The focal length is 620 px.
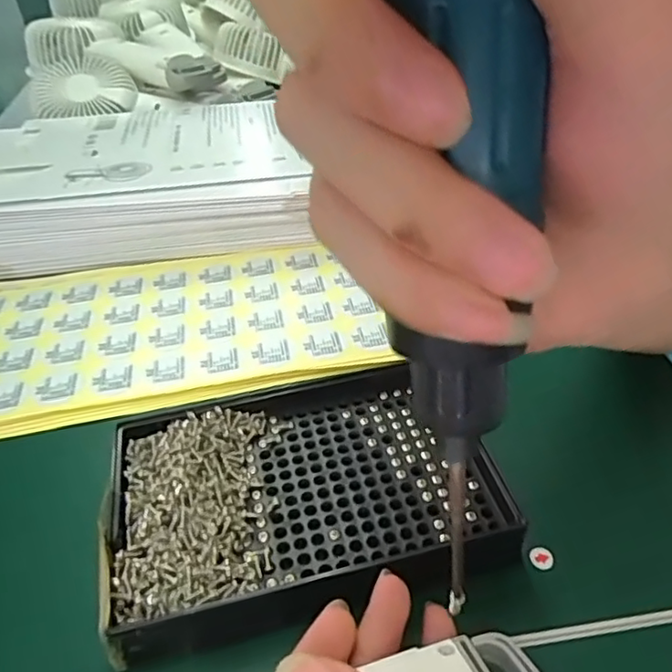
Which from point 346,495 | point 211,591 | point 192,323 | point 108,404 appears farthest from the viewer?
point 192,323

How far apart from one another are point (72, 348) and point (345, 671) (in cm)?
23.6

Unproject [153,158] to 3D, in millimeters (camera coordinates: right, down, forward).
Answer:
(-117, -114, 399)

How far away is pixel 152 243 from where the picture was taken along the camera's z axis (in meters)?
0.381

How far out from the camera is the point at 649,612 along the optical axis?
20.4cm

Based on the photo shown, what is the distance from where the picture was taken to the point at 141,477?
0.235m

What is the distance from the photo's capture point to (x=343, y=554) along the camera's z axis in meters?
0.212

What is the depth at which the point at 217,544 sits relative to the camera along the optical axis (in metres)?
0.211

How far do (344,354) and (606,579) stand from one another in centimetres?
15.0

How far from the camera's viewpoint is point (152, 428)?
25.5cm

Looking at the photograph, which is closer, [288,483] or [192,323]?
[288,483]

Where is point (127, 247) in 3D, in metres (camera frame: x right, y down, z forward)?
(-0.128, -0.054, 0.381)

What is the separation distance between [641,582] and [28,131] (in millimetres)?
466

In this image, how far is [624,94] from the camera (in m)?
0.102

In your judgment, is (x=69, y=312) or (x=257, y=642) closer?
(x=257, y=642)

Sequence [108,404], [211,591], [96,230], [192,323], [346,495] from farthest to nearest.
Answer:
[96,230] > [192,323] > [108,404] > [346,495] > [211,591]

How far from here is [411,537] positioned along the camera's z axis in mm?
216

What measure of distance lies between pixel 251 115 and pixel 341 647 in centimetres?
38.5

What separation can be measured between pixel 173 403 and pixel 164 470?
0.204 ft

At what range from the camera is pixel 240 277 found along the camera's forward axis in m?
0.365

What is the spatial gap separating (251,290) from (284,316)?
0.033m

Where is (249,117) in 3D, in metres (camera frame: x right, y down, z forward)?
(-0.064, -0.162, 0.458)
